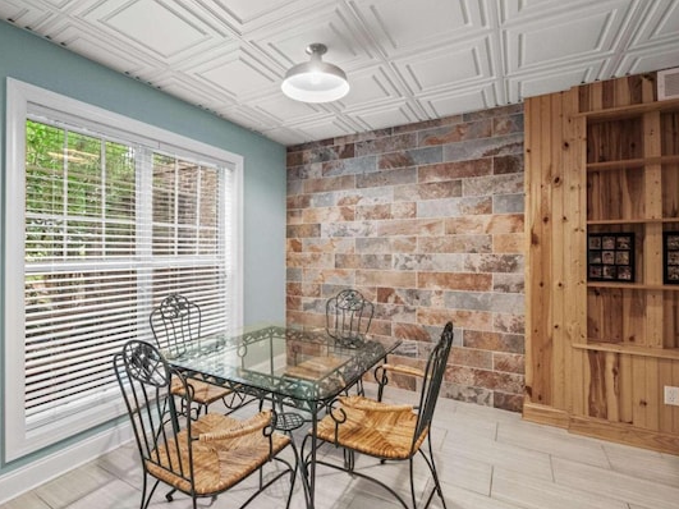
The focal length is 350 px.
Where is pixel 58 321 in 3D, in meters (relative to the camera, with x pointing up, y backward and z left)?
(-0.43, -2.14, 1.81)

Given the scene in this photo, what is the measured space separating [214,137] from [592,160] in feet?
10.8

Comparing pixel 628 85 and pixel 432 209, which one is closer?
pixel 628 85

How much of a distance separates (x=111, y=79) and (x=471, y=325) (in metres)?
3.58

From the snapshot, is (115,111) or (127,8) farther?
(115,111)

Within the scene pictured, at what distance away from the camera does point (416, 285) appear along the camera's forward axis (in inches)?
144

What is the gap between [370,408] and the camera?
5.95 feet

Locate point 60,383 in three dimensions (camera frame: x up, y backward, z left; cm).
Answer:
(-83, -216, 180)

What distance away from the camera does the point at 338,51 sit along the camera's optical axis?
2245 millimetres

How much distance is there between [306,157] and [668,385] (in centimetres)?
380

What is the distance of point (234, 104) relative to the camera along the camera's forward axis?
3021mm

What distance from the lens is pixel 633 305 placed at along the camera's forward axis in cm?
294

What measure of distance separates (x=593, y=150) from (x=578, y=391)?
6.40 feet

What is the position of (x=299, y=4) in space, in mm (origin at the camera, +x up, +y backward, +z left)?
(1308, -1792, 215)

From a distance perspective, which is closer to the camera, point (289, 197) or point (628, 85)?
point (628, 85)

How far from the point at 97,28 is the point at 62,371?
2117mm

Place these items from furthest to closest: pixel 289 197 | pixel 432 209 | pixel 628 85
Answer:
1. pixel 289 197
2. pixel 432 209
3. pixel 628 85

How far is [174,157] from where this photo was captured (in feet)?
9.62

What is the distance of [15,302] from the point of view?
1883 millimetres

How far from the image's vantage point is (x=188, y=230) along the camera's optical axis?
3.13 m

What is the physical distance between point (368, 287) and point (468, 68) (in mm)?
2237

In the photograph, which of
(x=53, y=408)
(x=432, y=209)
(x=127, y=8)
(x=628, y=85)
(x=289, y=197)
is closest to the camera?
(x=127, y=8)

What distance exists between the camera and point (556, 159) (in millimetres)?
3014
